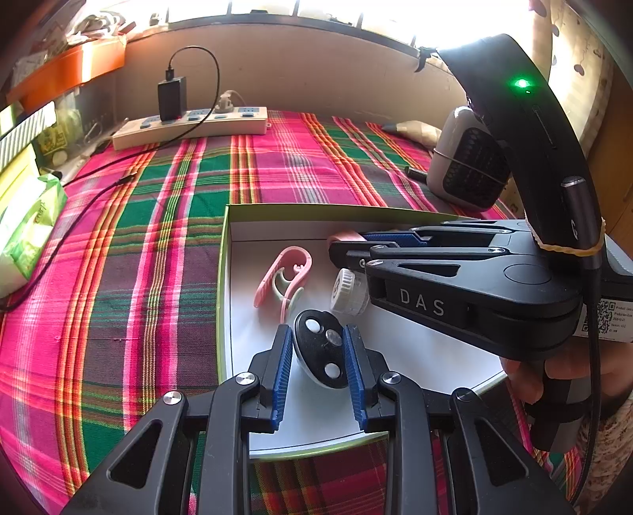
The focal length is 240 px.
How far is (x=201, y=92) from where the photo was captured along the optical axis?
0.393 m

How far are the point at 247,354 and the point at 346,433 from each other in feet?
0.232

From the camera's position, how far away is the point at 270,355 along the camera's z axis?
93mm

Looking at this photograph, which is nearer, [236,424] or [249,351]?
[236,424]

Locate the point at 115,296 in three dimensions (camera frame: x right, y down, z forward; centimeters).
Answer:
(-15.7, 2.1, 14.2)

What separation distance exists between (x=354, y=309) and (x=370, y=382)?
3.10 inches

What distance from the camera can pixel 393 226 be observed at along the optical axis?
0.700 ft

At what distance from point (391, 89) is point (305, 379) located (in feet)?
2.121

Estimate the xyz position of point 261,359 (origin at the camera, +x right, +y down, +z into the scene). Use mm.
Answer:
(-22, 36, 92)

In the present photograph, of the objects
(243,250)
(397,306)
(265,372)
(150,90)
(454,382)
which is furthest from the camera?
(150,90)

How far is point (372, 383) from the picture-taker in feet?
0.244

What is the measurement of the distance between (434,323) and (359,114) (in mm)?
584

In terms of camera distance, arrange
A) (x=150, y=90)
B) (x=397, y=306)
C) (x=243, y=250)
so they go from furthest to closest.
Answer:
(x=150, y=90)
(x=243, y=250)
(x=397, y=306)

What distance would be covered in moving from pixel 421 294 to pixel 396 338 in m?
0.078

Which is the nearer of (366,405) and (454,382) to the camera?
(366,405)

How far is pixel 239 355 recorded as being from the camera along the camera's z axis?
0.128 m

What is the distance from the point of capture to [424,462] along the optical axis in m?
0.040

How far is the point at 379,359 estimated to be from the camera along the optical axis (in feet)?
0.301

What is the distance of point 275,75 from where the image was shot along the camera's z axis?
381mm

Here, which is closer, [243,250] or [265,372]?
[265,372]

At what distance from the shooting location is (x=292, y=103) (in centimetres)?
44.8

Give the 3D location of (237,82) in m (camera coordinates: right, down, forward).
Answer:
(-0.163, -0.388, 0.381)

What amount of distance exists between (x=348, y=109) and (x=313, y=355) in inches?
22.81
